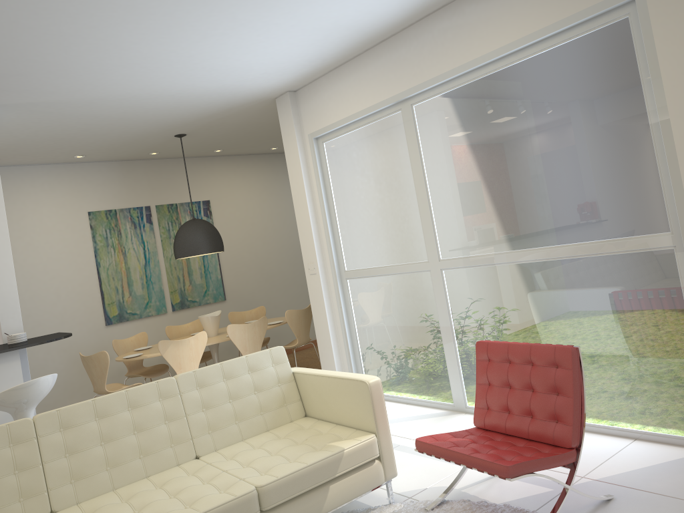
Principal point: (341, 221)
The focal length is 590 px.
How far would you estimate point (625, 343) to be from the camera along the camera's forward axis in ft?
12.3

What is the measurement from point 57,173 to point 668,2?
697 cm

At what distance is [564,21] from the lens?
3.76m

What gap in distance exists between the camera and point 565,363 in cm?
306

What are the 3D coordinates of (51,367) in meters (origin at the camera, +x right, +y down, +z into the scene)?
(-3.56, 1.78, 7.23)

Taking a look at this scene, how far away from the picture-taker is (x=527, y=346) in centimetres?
328

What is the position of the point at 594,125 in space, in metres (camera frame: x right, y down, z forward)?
(1.60, -0.61, 3.75)

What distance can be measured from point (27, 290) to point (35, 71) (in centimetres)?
375

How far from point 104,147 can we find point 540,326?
550cm

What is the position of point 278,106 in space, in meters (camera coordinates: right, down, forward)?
(-0.68, -1.22, 6.27)

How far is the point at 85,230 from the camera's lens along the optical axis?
25.2 ft

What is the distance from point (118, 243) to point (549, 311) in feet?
19.1

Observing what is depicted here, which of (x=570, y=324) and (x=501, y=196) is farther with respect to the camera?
(x=501, y=196)

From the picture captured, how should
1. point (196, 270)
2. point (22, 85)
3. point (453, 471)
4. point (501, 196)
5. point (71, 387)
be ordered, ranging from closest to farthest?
1. point (453, 471)
2. point (501, 196)
3. point (22, 85)
4. point (71, 387)
5. point (196, 270)

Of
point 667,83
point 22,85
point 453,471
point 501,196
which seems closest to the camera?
point 667,83

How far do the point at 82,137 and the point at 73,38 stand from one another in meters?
2.81

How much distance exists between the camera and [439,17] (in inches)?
179

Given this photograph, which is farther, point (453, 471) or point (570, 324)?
point (570, 324)

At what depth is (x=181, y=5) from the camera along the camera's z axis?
372 centimetres

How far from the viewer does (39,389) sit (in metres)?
3.91

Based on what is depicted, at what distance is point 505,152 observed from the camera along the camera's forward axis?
4291 mm

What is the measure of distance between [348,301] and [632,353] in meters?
2.83

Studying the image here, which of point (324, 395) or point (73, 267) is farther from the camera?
point (73, 267)
